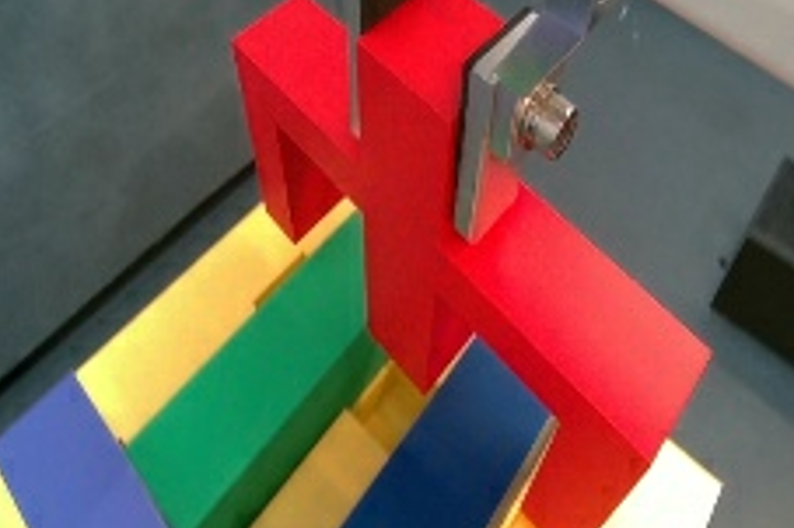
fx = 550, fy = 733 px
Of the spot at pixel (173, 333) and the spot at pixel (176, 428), the spot at pixel (176, 428) is higher.
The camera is 26.0 cm above the tabletop.
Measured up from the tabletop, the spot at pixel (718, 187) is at 0.0 cm.
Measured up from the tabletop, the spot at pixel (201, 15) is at 6.8 cm.
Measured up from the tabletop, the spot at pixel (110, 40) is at 7.7 cm.
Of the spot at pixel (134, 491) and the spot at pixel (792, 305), the spot at pixel (792, 305) is lower.
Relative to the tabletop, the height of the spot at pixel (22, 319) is 1.9 cm.
